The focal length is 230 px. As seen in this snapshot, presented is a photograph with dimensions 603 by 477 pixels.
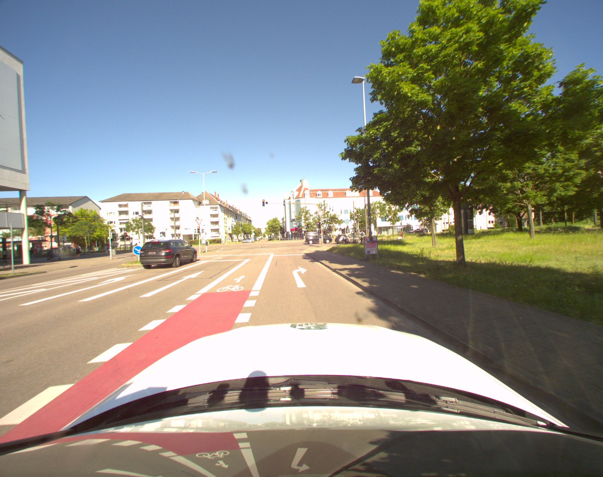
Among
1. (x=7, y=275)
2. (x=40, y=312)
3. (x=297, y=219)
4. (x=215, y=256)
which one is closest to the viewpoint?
(x=40, y=312)

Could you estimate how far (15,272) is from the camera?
48.2 ft

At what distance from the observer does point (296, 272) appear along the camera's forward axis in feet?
31.8

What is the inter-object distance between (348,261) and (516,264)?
6360mm

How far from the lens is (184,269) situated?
11964 mm

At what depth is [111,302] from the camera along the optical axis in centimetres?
589

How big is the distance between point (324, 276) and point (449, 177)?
5189mm

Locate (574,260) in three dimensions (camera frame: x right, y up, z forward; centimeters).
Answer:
(868, -74, 729)

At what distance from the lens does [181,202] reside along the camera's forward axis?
240ft

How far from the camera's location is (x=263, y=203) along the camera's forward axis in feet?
88.9

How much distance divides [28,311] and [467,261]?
13457 mm

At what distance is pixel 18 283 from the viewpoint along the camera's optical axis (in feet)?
33.3

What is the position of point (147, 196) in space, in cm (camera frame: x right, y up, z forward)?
(-5219, 1314, 7423)

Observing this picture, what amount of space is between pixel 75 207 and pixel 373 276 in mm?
98068

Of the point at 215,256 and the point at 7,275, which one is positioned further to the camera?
the point at 215,256

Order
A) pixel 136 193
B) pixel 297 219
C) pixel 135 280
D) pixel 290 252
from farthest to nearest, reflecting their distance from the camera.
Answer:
pixel 136 193
pixel 297 219
pixel 290 252
pixel 135 280

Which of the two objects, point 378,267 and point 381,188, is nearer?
point 381,188

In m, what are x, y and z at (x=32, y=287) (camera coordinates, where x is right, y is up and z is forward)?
(-10.29, -1.87, 8.49)

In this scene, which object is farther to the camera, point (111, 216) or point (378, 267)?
point (111, 216)

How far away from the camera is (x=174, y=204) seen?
242 ft

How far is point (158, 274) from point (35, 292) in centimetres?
369

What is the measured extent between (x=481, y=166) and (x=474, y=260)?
4.32 m

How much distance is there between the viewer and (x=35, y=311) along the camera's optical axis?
5328 mm
